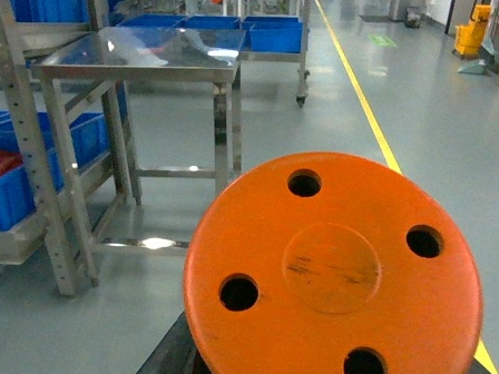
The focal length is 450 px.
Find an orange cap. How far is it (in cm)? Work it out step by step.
Location: (333, 291)
Endpoints: (193, 239), (474, 352)
Size in pixels = sqrt((474 - 193)**2 + (352 - 239)**2) = 303 px
True size ~ 4.5 cm
Distance from the camera = focal length * true size / size in pixels = 450 * 4.5 / 303 = 6.7 cm
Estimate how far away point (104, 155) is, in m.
1.94
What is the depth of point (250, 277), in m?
0.07
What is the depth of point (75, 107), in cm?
133.3
